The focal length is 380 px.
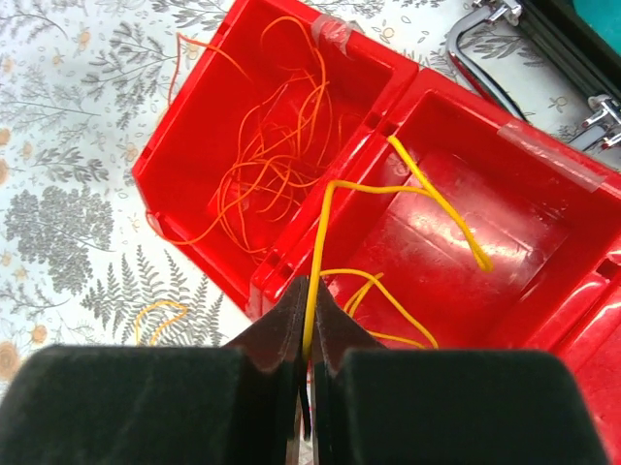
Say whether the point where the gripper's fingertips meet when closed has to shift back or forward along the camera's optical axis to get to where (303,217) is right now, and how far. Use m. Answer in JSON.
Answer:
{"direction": "forward", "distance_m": 0.050}

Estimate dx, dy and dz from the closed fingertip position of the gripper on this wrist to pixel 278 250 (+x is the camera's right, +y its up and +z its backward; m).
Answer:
(-0.015, 0.012, -0.053)

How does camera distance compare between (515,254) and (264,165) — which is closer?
(515,254)

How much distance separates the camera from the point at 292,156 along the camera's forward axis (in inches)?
11.13

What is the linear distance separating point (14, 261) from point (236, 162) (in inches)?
11.08

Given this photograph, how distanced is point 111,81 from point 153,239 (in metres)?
0.164

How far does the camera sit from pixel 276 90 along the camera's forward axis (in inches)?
11.25

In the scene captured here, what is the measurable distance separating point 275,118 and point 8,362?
0.371 meters

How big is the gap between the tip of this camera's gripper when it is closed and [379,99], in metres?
0.102

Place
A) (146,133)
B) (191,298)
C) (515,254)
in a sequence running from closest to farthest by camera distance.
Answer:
(515,254) < (191,298) < (146,133)

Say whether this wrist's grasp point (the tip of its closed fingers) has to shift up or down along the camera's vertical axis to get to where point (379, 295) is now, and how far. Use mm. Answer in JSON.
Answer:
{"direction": "down", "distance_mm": 21}

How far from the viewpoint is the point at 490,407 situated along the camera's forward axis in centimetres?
3.1

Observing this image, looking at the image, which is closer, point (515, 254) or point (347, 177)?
point (347, 177)

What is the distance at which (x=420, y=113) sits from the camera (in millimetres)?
189

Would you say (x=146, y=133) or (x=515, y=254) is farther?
(x=146, y=133)

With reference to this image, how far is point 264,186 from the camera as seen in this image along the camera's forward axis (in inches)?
11.54

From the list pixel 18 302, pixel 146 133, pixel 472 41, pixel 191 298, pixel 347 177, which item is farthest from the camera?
pixel 18 302

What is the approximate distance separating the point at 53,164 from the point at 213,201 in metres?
0.203

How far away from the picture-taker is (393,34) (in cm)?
27.0

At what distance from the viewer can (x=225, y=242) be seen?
0.286 m

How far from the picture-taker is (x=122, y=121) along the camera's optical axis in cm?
35.4

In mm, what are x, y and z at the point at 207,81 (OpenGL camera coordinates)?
(-64, 96, -234)

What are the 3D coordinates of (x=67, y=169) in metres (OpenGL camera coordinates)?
(-0.242, 0.067, -0.375)

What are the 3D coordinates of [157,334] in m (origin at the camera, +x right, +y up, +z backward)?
(-0.130, -0.084, -0.323)

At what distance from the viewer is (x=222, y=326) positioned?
11.88 inches

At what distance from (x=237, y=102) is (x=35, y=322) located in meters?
0.308

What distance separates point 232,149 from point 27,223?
10.20 inches
